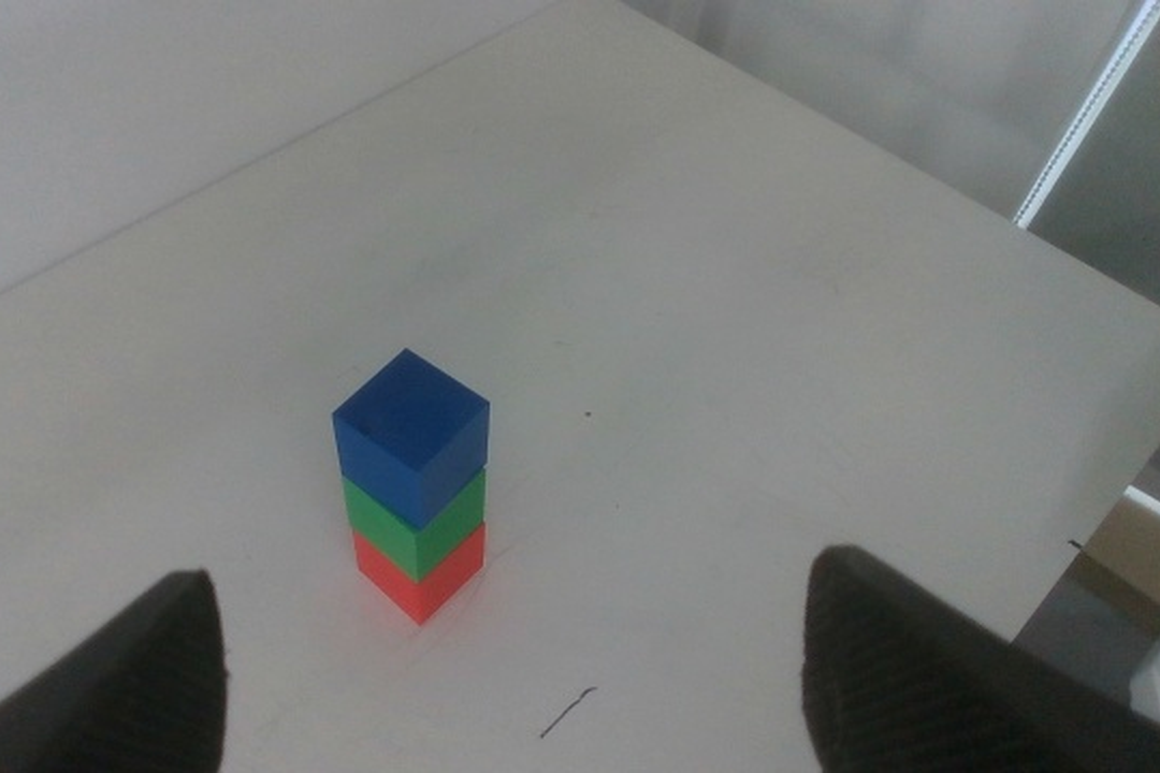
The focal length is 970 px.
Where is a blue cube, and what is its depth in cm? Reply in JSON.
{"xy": [413, 417], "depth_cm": 41.9}
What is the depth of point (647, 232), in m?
0.73
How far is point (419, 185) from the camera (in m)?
0.76
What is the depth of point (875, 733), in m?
0.10
